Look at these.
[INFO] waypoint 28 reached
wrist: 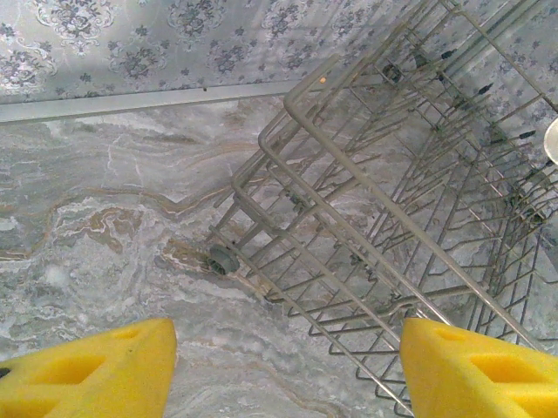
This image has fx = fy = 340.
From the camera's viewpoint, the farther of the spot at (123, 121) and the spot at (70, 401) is the spot at (123, 121).
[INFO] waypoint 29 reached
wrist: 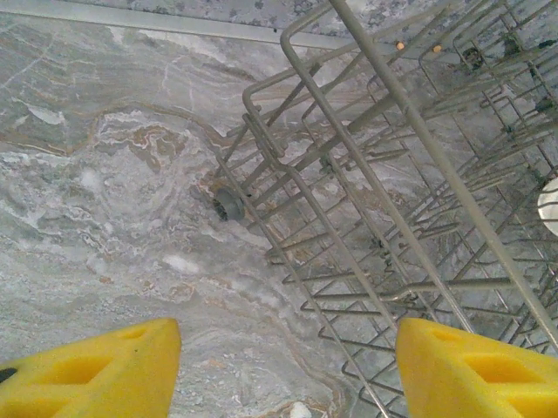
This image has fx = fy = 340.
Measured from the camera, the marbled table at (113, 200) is 30.8 centimetres away.
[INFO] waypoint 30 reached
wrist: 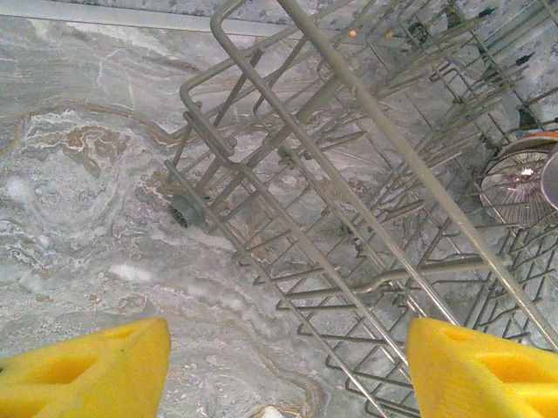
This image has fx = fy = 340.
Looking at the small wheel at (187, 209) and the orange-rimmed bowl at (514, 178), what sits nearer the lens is the small wheel.
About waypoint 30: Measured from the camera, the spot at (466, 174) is 52.3 centimetres away.
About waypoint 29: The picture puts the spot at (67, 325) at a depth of 27.1 centimetres.
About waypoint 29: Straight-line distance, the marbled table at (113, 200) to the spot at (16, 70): 14.6 centimetres.
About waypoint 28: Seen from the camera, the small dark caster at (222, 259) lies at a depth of 34.8 centimetres.
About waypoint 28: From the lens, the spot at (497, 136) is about 68.9 centimetres away.
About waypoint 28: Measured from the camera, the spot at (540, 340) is 54.0 centimetres away.
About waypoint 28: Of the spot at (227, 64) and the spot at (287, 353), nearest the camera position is the spot at (287, 353).
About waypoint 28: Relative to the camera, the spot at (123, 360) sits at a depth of 6.7 centimetres.
